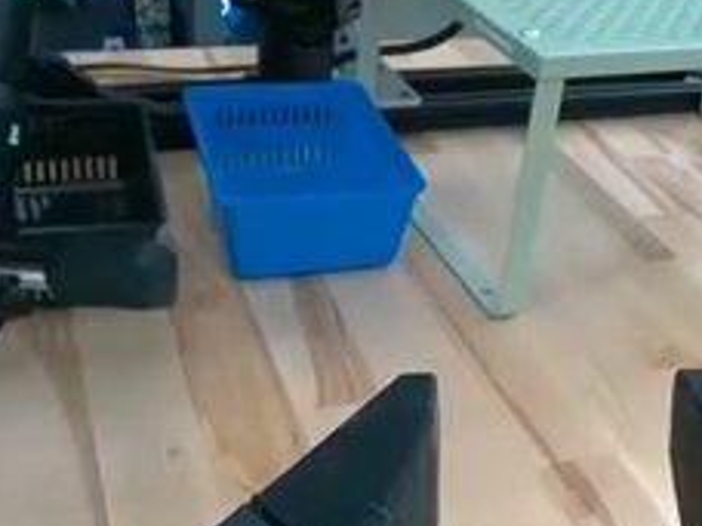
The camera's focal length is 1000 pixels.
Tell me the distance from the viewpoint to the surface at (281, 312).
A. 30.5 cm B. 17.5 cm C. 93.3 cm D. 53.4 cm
D.

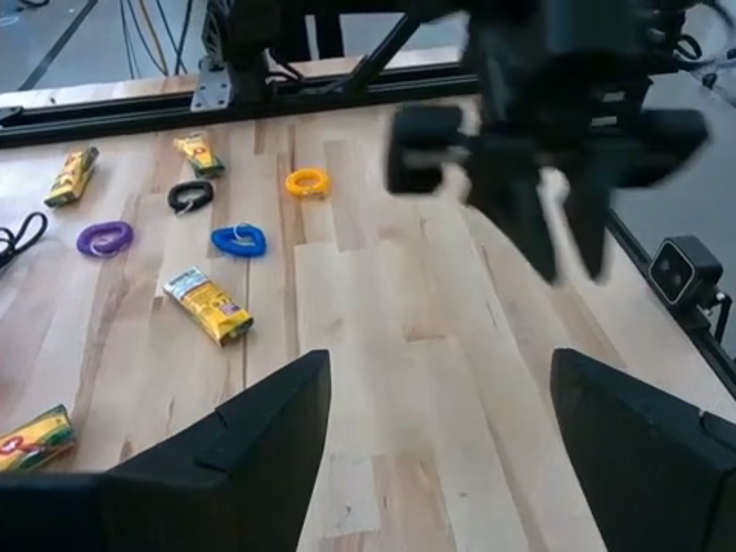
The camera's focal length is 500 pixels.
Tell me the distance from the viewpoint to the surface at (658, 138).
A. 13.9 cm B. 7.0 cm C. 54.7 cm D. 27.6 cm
D.

